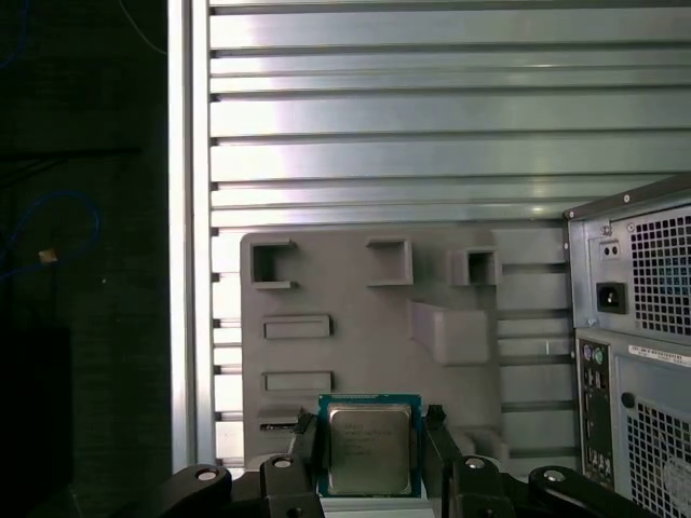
Operator: The cpu located at (369, 451) further away than the grey moulded fixture tray located at (356, 280)?
Robot: No.
Operator: Camera distance of the spot at pixel (403, 169), in millimetres?
Robot: Around 378 millimeters.
Operator: ok so the spot at pixel (122, 500) and the spot at pixel (387, 270), which one is further away from the camera in this shot
Robot: The spot at pixel (122, 500).
